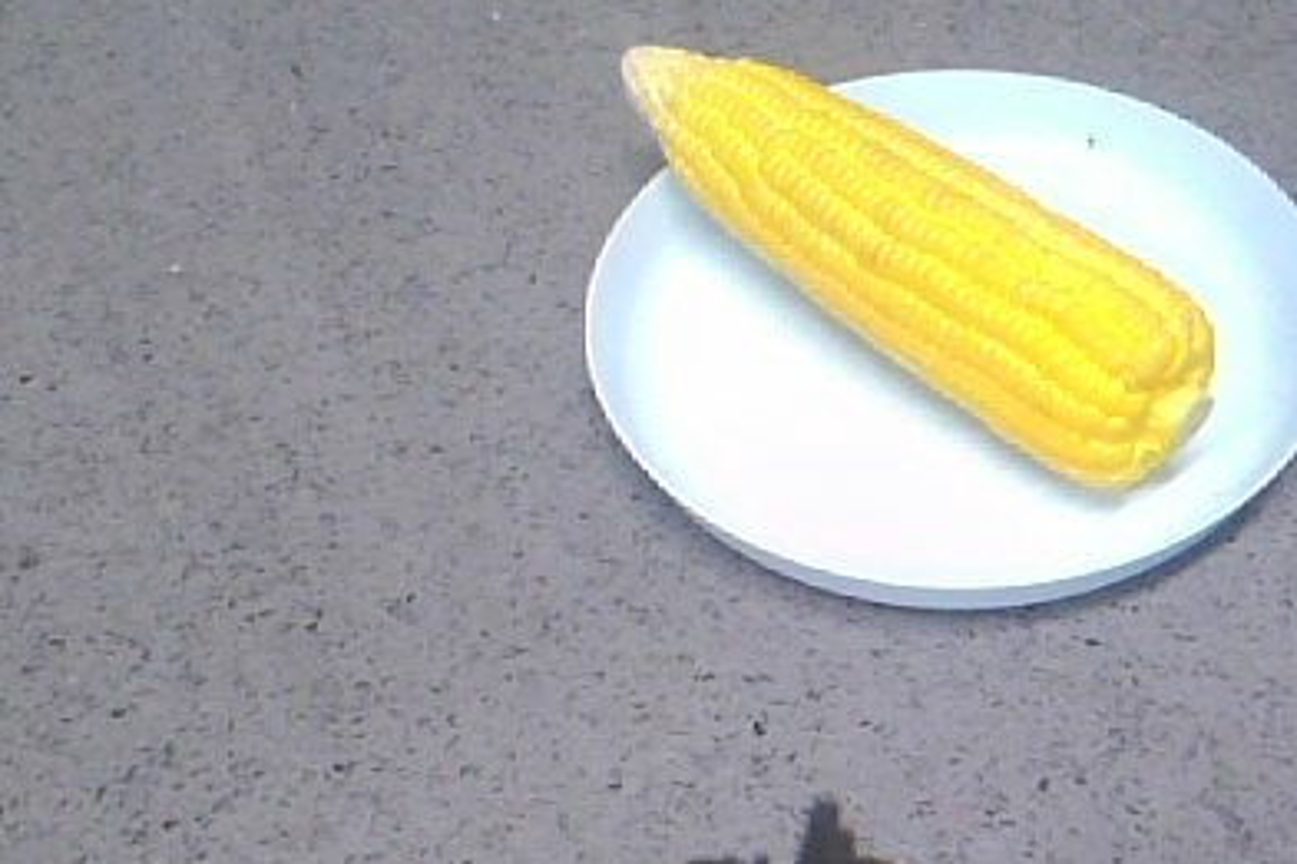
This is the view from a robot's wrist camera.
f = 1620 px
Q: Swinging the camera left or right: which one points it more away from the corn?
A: left
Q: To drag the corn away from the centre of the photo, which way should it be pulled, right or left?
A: right
